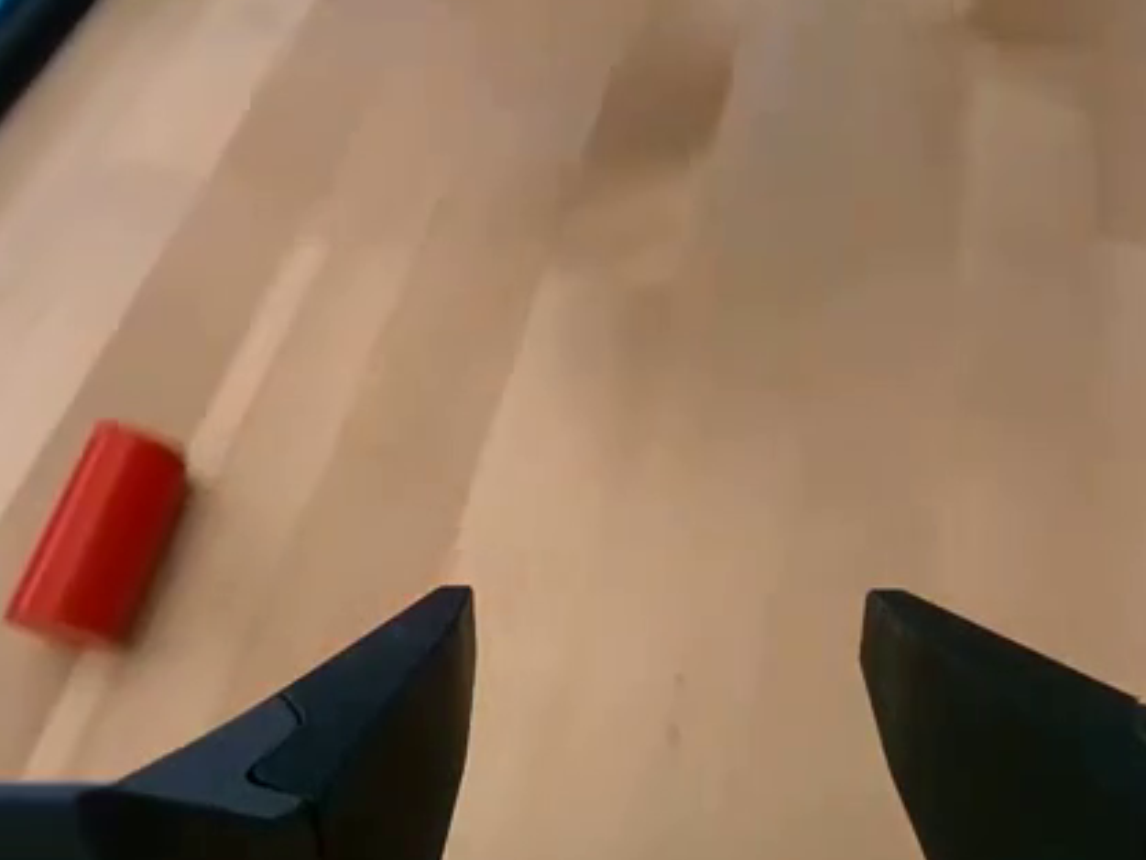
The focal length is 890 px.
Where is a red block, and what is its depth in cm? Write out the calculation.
Location: (103, 542)
Opposite edges: (59, 638), (152, 439)
Apparent span = sqrt((152 - 59)**2 + (638 - 439)**2) = 220 px
Real span ~ 6.0 cm
Depth = focal length * real span / apparent span = 890 * 6.0 / 220 = 24.3 cm
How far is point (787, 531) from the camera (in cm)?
26.1
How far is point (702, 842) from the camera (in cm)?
22.1
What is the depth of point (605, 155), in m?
0.337
